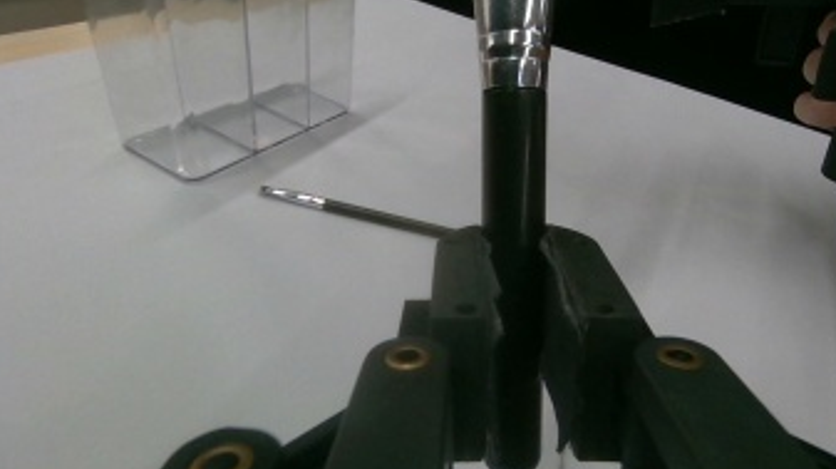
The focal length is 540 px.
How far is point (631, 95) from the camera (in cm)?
45.6
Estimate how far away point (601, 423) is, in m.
0.07
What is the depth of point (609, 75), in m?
0.48
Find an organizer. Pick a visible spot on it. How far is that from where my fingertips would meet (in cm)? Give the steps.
Where the fingertips would meet: at (511, 269), depth ≈ 11.2 cm
Organizer: at (222, 35), depth ≈ 24.1 cm
Ahead = object depth - fingertip depth = 24.1 - 11.2 = 12.9 cm
Right of the fingertips ≈ -11.8 cm
Down from the fingertips ≈ -9.8 cm
Total distance = sqrt(ahead^2 + right^2 + down^2) = sqrt(12.9^2 + (-11.8)^2 + (-9.8)^2) = 20.0 cm
